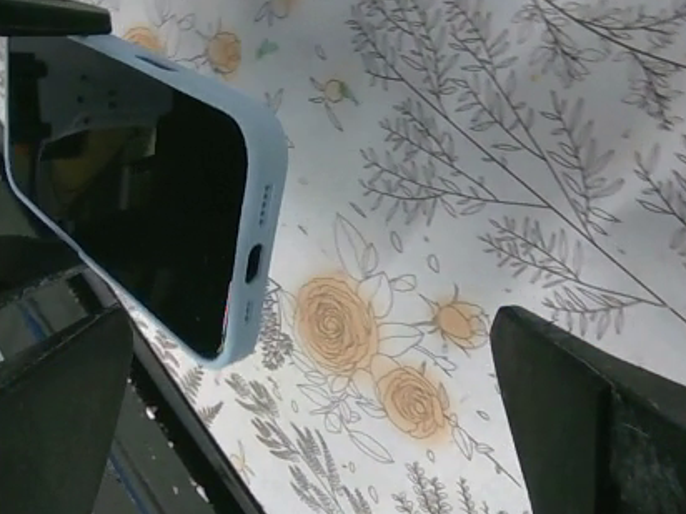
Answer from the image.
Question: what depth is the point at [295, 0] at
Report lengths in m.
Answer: Approximately 0.229m

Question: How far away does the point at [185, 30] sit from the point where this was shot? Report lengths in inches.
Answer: Approximately 10.5in

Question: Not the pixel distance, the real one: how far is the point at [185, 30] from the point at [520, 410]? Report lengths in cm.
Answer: Approximately 21.0cm

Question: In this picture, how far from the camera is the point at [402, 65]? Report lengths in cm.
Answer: Approximately 20.9cm

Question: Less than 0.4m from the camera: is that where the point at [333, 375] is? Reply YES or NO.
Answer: YES

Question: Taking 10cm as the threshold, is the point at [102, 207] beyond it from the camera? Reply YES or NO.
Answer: YES

